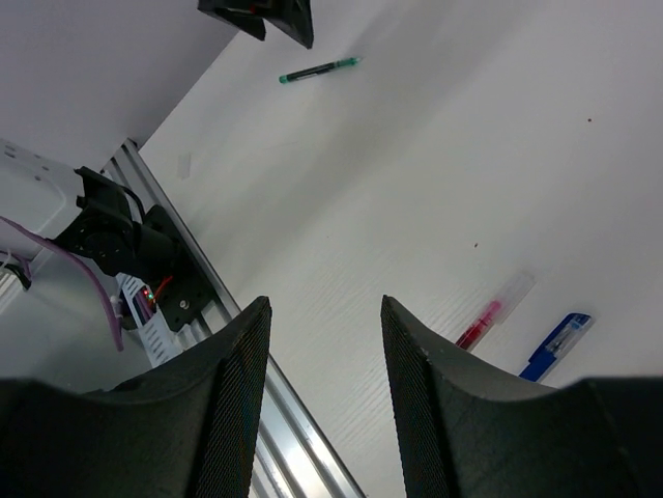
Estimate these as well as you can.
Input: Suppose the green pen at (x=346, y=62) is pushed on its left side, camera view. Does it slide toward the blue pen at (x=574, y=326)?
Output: Yes
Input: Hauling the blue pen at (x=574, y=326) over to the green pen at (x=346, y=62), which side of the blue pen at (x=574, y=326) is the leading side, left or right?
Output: Left
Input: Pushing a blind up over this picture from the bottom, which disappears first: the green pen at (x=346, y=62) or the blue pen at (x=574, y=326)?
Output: The blue pen
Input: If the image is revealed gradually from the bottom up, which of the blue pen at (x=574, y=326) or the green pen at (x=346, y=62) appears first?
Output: The blue pen
